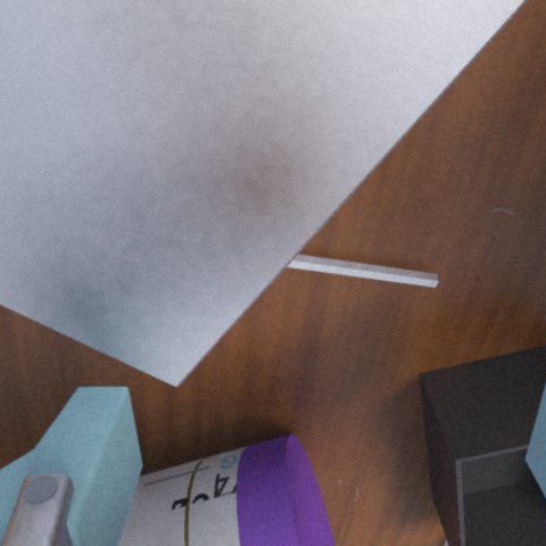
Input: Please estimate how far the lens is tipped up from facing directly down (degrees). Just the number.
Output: 33
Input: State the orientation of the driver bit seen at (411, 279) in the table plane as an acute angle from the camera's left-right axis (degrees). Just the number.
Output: 11
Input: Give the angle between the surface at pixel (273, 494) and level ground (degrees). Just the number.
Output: 86
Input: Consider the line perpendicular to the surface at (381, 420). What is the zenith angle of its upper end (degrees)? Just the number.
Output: 0
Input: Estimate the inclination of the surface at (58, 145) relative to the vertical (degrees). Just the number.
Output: 90
